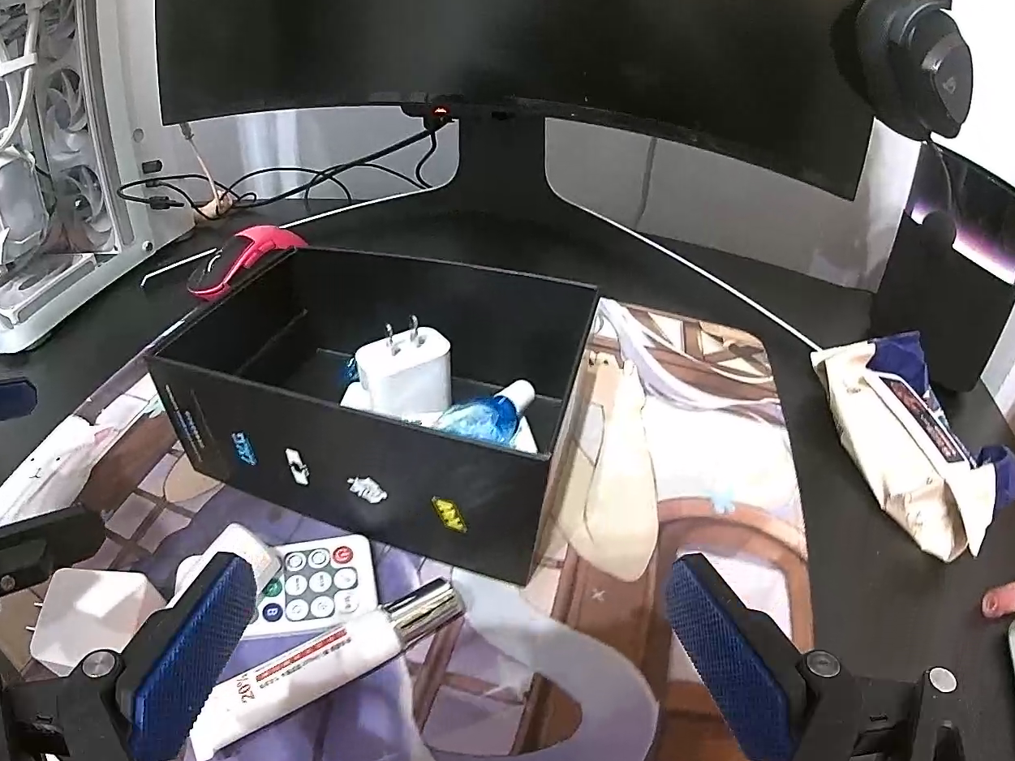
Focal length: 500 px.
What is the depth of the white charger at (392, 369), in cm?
22.9
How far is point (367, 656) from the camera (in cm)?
14.8
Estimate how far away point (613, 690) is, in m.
0.15
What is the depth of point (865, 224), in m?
0.40
